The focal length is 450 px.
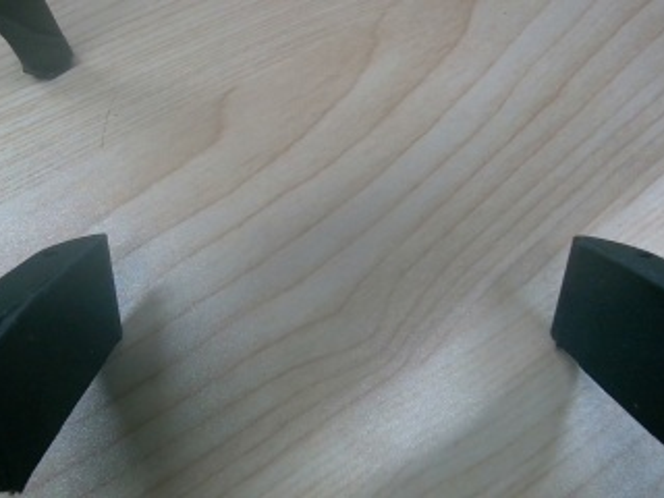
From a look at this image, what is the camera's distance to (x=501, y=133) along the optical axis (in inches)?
3.04

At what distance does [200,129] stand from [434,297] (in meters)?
0.046

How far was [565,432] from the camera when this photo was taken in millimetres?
59

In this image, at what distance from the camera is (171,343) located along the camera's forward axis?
5.9cm

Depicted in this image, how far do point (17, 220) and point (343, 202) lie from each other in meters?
0.049

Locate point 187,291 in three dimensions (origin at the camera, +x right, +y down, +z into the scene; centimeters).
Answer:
(-2.0, 0.6, 6.2)

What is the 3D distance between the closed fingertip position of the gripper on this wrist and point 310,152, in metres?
0.043

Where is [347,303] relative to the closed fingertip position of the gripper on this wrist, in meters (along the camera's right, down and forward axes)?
(0.001, 0.006, -0.049)

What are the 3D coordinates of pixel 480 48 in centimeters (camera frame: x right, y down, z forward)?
(2.7, -3.7, 8.5)

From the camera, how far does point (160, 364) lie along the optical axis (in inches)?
2.29

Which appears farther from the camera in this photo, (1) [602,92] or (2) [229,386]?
(1) [602,92]

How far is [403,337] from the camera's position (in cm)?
6.2

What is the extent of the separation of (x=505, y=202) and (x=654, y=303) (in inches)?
1.12

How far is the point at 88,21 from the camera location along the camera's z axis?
0.266 feet

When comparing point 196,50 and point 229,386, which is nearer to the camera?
point 229,386

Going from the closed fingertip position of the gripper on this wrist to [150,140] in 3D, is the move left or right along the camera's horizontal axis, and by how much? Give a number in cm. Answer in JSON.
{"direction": "left", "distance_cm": 3.1}

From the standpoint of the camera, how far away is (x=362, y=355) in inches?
2.39

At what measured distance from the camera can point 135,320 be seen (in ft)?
0.197

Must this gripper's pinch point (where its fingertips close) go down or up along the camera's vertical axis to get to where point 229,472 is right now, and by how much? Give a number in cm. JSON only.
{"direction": "down", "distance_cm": 2.5}

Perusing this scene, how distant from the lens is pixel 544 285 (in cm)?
6.7

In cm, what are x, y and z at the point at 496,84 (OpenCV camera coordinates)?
(2.9, -2.9, 8.2)

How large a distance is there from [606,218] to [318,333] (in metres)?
0.048

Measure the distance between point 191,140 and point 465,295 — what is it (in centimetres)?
4.9
